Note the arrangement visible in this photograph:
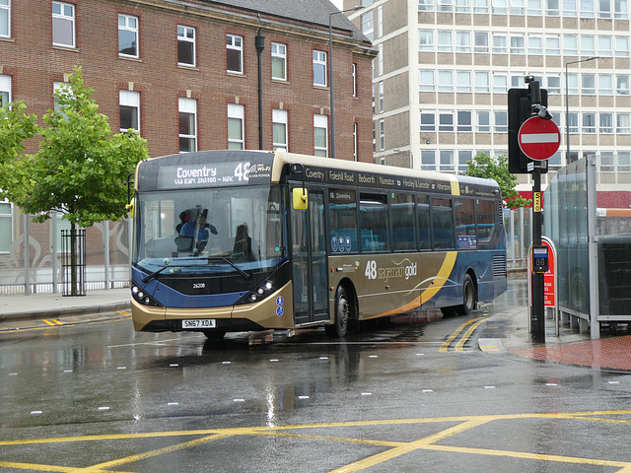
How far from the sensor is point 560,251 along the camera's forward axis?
54.7ft

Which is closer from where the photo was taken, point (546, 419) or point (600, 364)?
point (546, 419)

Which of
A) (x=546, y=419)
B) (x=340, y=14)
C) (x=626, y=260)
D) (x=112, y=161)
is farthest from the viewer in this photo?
(x=340, y=14)

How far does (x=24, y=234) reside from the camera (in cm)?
2686

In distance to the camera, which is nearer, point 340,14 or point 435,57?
point 340,14

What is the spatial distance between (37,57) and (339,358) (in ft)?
81.7

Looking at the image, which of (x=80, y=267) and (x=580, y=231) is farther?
(x=80, y=267)

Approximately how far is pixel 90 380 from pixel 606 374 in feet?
18.9

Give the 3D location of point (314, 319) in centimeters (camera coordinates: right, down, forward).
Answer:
(-2, 128, 1466)

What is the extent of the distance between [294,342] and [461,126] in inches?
2267

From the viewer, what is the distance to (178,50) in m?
38.7

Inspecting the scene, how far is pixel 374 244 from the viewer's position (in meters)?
16.8

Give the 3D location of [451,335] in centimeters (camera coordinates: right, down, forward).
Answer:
(225, 165, 1589)

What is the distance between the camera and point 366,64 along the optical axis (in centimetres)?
4734

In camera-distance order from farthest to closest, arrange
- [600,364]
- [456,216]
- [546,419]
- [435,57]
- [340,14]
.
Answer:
[435,57] → [340,14] → [456,216] → [600,364] → [546,419]

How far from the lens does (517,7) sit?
71.3 m

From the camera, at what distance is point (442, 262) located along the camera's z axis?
19.5 metres

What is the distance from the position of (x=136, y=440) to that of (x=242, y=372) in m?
4.06

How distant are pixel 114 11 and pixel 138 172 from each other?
23352mm

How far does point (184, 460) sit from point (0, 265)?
2118 centimetres

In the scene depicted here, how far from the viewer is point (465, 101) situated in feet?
232

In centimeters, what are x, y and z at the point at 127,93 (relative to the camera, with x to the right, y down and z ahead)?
(-724, -553, 3688)

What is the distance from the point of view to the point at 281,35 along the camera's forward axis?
42.2 metres
